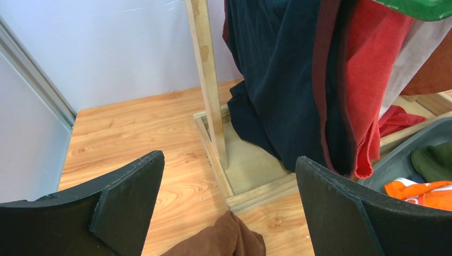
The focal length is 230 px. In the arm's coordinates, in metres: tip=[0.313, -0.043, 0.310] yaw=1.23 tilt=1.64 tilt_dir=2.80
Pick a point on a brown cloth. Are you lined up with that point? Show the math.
Brown cloth: at (226, 239)
Going straight down, the gripper lands: below the picture
Offset right in the picture ≈ -0.023 m
Offset up in the picture ≈ 0.031 m
Picture right, in the arm's axes = (cos(yaw), sin(yaw)) = (cos(1.23), sin(1.23)) = (0.334, 0.942)
Picture up, in the arm's axes = (-sin(yaw), cos(yaw)) = (-0.942, 0.334)
Move = offset right × picture right + offset up × picture up = -0.023 × (0.334, 0.942) + 0.031 × (-0.942, 0.334) = (-0.037, -0.011) m
Target = tip + move = (0.313, -0.043) + (-0.037, -0.011) = (0.276, -0.054) m
Distance to move = √((-0.037)² + (-0.011)²) = 0.039 m
Lined up (within 0.02 m)? 0.039 ≥ 0.02, so no
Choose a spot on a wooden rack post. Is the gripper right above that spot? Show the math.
Wooden rack post: at (196, 18)
Going straight down, the gripper lands: below the picture
Offset right in the picture ≈ -0.037 m
Offset up in the picture ≈ 0.169 m
Picture right, in the arm's axes = (cos(yaw), sin(yaw)) = (cos(1.23), sin(1.23)) = (0.334, 0.942)
Picture up, in the arm's axes = (-sin(yaw), cos(yaw)) = (-0.942, 0.334)
Move = offset right × picture right + offset up × picture up = -0.037 × (0.334, 0.942) + 0.169 × (-0.942, 0.334) = (-0.172, 0.022) m
Target = tip + move = (0.313, -0.043) + (-0.172, 0.022) = (0.141, -0.021) m
Distance to move = √((-0.172)² + 0.022²) = 0.173 m
Lined up (within 0.02 m)? 0.173 ≥ 0.02, so no
